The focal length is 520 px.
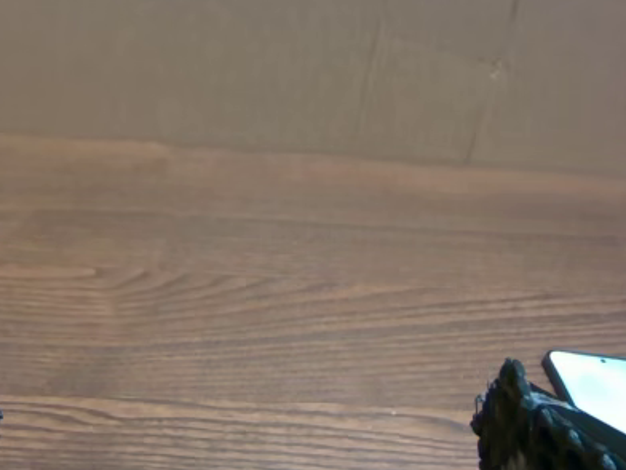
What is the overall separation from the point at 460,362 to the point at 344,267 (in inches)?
4.63

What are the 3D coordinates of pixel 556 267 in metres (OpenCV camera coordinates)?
(0.213, 0.028, 0.488)

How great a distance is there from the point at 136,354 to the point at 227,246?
13.9cm

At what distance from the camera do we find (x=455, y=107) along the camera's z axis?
0.63 m

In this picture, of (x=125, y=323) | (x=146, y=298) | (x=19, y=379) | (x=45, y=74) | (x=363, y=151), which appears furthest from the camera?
(x=363, y=151)

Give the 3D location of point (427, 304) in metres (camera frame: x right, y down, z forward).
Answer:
(0.085, 0.053, 0.411)

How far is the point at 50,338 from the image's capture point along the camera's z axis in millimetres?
316

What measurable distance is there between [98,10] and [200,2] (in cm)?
11.0

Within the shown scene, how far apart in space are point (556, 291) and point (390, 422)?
0.22m

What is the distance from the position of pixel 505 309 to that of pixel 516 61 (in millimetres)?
330

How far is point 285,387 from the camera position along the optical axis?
31.7 centimetres

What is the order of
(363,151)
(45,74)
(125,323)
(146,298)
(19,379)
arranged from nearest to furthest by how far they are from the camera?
(19,379)
(125,323)
(146,298)
(45,74)
(363,151)

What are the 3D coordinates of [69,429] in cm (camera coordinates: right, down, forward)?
(-13.0, 10.4, 26.6)

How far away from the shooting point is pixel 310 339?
35.6cm

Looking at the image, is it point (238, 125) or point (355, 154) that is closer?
point (238, 125)

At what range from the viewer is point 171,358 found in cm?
32.0

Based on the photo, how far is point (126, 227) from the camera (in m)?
0.44

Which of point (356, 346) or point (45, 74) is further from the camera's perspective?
point (45, 74)

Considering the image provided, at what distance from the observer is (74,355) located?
0.31 m

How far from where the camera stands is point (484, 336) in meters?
0.39

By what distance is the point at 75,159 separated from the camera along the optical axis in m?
0.53

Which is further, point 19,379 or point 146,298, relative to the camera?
point 146,298

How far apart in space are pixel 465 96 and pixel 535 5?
0.380 ft
